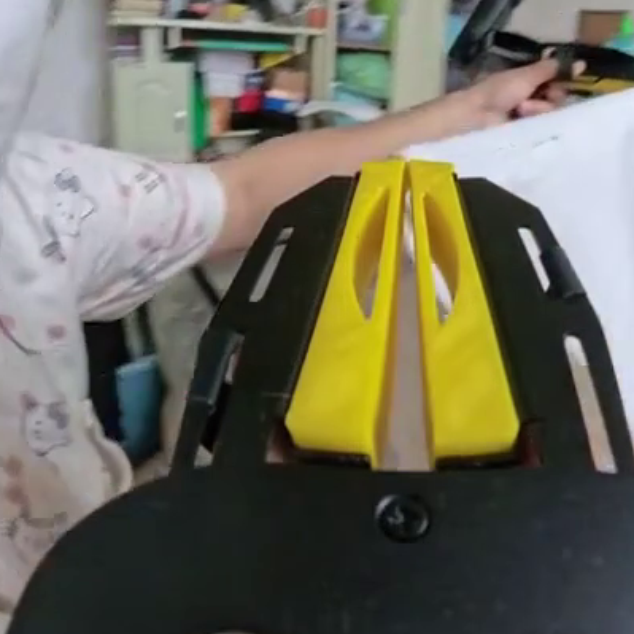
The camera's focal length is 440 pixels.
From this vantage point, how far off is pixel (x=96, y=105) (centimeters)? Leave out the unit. 319.9
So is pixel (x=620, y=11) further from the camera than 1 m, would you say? yes
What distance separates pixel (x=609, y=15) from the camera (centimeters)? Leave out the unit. 235.5
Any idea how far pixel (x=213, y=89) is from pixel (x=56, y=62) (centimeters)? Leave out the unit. 133.1
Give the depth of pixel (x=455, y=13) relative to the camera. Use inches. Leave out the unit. 133.9
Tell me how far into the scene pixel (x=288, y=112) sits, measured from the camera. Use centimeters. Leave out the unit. 322.9
